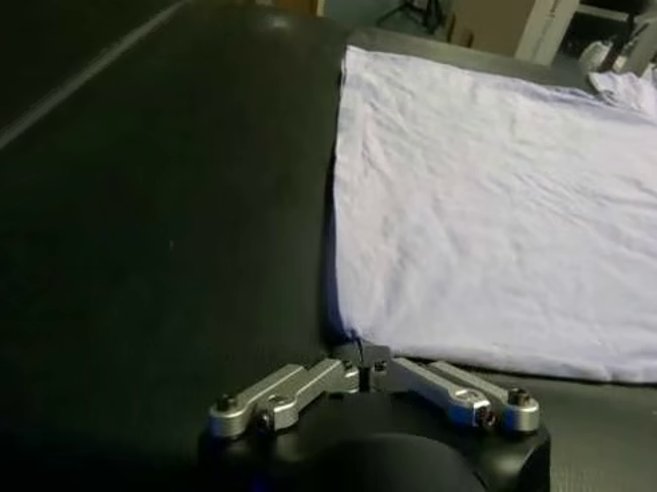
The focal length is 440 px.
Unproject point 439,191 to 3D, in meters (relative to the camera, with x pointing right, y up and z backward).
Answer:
(0.088, 0.043, -0.346)

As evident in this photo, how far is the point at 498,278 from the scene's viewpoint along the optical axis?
0.932 feet

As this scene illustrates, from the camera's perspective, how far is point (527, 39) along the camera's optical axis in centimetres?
113.4

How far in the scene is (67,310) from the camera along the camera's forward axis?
8.77 inches

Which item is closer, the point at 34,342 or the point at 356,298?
the point at 34,342

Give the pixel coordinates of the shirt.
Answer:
(542, 227)

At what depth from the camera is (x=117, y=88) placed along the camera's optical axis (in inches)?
15.24

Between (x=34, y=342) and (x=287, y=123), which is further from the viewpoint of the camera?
(x=287, y=123)

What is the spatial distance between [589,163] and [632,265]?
0.15 meters

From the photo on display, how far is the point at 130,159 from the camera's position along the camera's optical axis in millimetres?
318

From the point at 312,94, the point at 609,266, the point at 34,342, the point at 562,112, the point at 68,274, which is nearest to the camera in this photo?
the point at 34,342

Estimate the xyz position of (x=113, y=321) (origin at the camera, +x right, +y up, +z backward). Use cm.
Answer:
(-10.8, -3.8, -22.2)

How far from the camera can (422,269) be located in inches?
11.04

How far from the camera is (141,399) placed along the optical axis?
19.7cm

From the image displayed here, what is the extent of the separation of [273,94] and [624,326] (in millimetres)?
345

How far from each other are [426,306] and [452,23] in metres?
1.74

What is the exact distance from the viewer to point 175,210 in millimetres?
287
